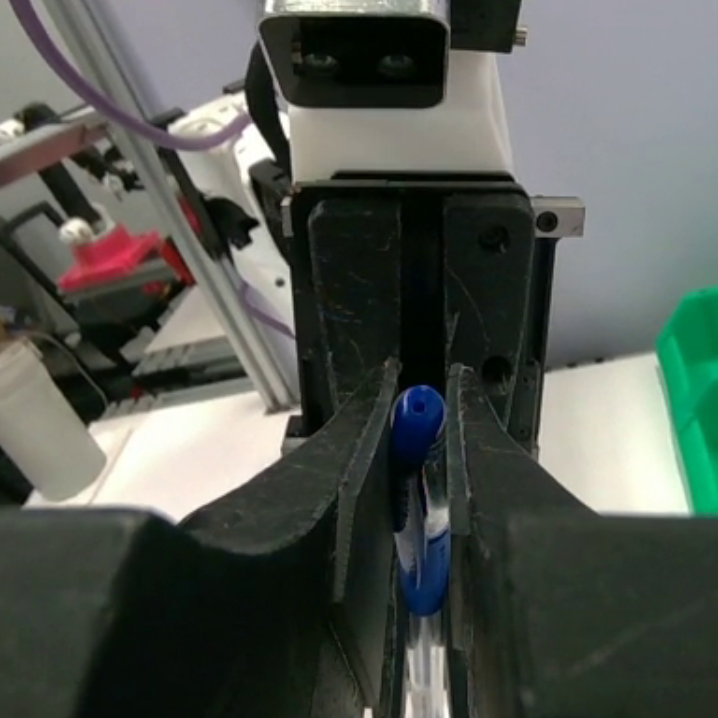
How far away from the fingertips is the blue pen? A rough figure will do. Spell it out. Two centimetres
